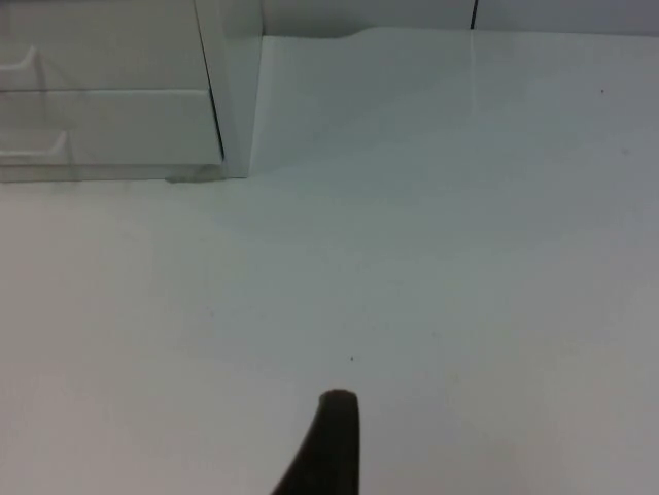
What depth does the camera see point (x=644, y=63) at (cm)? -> 66.4
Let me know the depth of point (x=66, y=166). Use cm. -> 55.0
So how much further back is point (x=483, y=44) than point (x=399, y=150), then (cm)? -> 10.5
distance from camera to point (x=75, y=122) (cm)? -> 51.1
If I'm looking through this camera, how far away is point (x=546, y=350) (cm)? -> 44.9
